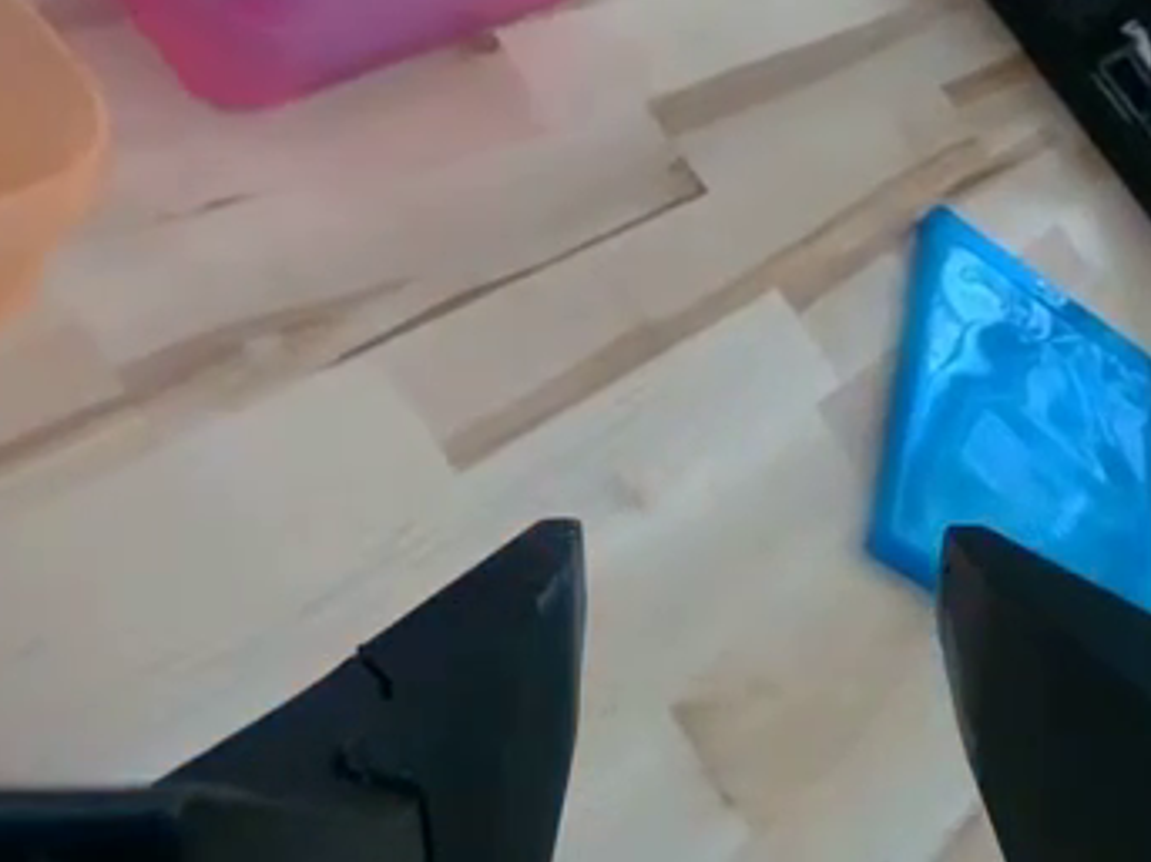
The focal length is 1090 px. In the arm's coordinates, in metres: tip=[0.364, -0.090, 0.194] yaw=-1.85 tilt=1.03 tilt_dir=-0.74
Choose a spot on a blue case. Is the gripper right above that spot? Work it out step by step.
Blue case: at (1021, 427)
Going straight down, the gripper lands at: (211, 812)
Error right in the picture ≈ 0.279 m
Error up in the picture ≈ 0.169 m
Picture right, in the arm's axes = (cos(yaw), sin(yaw)) = (cos(-1.85), sin(-1.85)) = (-0.276, -0.961)
Picture up, in the arm's axes = (-sin(yaw), cos(yaw)) = (0.961, -0.276)
Move = error right · picture right + error up · picture up = 0.279 · (-0.276, -0.961) + 0.169 · (0.961, -0.276) = (0.085, -0.315) m
New position = tip + move = (0.364, -0.090) + (0.085, -0.315) = (0.449, -0.405) m
Distance to move = √(0.085² + (-0.315)²) = 0.326 m
Lined up (within 0.02 m)? 0.326 ≥ 0.02, so no
